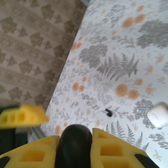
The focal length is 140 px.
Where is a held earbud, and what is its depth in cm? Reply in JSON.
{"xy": [73, 142], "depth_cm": 7.4}
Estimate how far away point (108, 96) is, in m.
0.46
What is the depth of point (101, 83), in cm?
49.5
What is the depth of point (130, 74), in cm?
41.8
